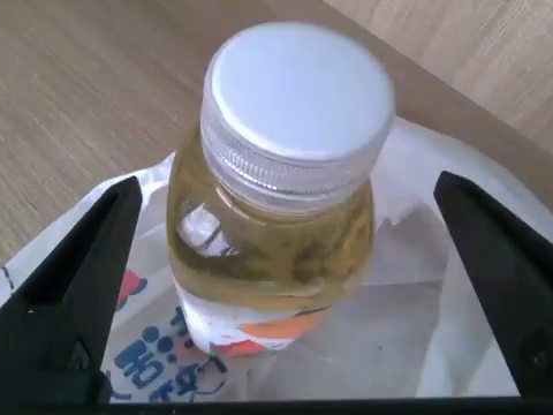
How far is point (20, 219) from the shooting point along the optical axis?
216mm

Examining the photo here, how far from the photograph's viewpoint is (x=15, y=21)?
0.293 m

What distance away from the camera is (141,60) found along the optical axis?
29.3 centimetres

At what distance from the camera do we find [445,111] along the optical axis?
1.070ft

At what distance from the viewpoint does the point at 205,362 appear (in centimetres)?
19.5

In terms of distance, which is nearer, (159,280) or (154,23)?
(159,280)

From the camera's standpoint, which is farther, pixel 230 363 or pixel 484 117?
pixel 484 117

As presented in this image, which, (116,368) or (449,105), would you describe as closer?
(116,368)

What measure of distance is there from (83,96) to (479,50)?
0.296 meters

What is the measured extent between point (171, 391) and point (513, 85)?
1.022ft

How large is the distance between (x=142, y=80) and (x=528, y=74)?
28.3cm

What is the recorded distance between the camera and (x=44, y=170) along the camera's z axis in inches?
9.23

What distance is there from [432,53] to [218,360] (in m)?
0.283

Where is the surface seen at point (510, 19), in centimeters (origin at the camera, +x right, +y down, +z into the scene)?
(16.0, -12.9, 26.4)

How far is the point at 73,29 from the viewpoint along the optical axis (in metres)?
0.299

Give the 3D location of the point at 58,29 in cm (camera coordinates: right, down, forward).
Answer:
(-17.8, -14.5, 29.6)

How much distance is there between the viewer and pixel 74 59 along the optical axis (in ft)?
0.929

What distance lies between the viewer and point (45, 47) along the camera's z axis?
0.285 meters

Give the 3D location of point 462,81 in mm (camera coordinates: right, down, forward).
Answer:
(149, -102, 309)

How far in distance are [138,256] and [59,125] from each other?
0.385ft

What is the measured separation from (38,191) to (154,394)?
142 mm

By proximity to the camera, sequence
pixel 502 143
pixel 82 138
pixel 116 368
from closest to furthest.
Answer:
pixel 116 368
pixel 82 138
pixel 502 143

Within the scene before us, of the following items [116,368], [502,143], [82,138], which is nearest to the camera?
[116,368]
